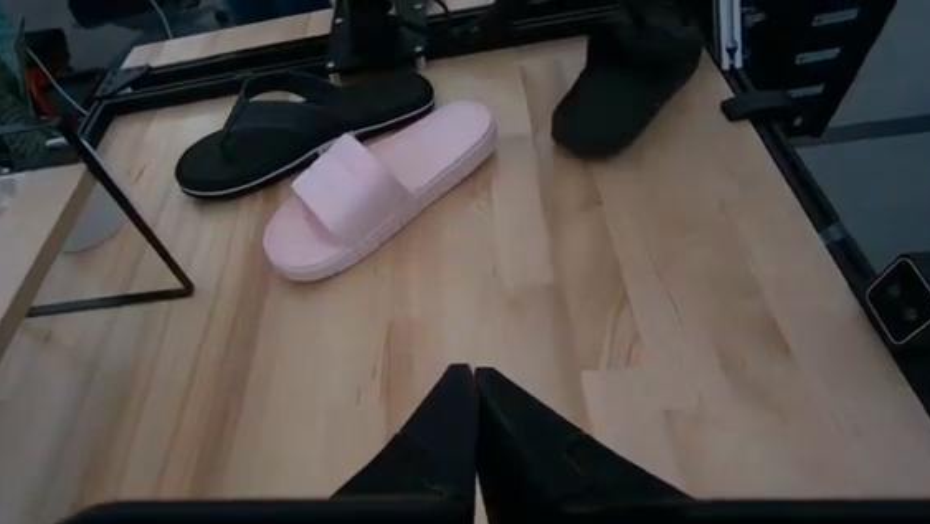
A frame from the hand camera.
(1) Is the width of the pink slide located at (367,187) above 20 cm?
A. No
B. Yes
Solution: A
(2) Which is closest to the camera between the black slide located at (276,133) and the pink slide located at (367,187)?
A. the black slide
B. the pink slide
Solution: B
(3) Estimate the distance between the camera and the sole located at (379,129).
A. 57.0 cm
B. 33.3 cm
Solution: A
